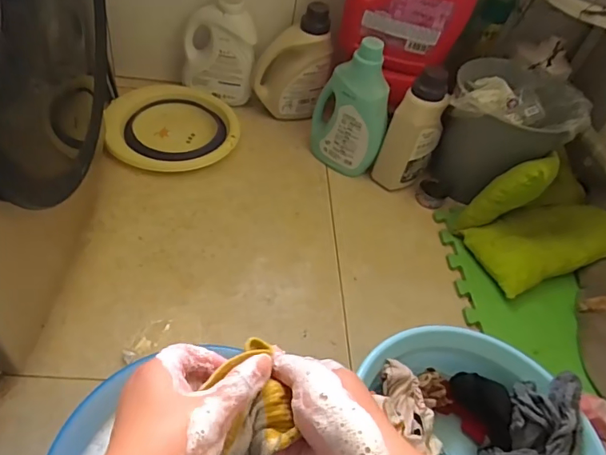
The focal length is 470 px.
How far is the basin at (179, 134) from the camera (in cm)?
113.4
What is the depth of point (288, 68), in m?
1.101
